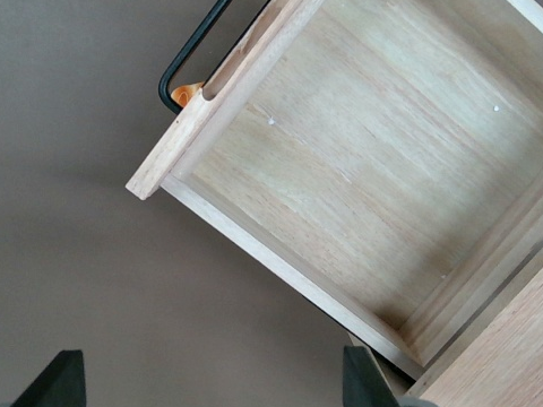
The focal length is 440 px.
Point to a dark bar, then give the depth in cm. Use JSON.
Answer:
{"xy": [214, 15], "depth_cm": 33.4}

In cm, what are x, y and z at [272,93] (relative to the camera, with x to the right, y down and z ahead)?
(0.0, -10.0, 39.5)

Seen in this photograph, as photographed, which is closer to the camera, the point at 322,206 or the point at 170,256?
the point at 322,206

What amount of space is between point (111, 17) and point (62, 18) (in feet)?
0.211

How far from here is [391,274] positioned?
43.9 cm

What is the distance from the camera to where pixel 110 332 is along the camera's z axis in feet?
2.131

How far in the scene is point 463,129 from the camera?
1.367ft

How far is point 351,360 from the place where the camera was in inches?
5.50

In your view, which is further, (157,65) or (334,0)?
(157,65)

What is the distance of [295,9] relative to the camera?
0.301 metres

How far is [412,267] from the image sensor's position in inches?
17.30

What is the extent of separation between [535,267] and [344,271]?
16.2cm

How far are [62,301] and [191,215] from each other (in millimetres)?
235

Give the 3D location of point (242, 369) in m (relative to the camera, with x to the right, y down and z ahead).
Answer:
(-0.045, 0.255, 0.678)

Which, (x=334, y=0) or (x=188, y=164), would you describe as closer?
(x=188, y=164)

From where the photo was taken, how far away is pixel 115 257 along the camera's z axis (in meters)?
0.626

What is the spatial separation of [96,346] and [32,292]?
4.95 inches

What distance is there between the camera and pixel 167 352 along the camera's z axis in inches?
26.09
